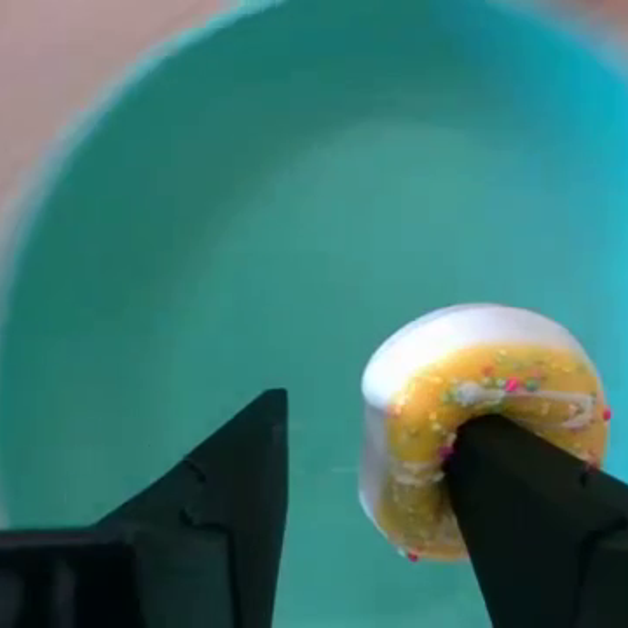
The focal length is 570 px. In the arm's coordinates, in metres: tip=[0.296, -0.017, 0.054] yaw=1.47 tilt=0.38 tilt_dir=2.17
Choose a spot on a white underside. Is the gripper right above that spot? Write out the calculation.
White underside: at (471, 327)
Going straight down, the gripper lands at: (374, 417)
Offset right in the picture ~ 0.009 m
Offset up in the picture ~ 0.020 m
Picture right, in the arm's axes = (cos(yaw), sin(yaw)) = (cos(1.47), sin(1.47)) = (0.101, 0.995)
Picture up, in the arm's axes = (-sin(yaw), cos(yaw)) = (-0.995, 0.101)
Move = offset right * picture right + offset up * picture up = 0.009 * (0.101, 0.995) + 0.020 * (-0.995, 0.101) = (-0.019, 0.011) m
Goal = tip + move = (0.296, -0.017) + (-0.019, 0.011) = (0.277, -0.006) m
Length of the move = sqrt((-0.019)**2 + 0.011**2) = 0.022 m
Lined up (within 0.02 m)? 0.022 >= 0.02, so no
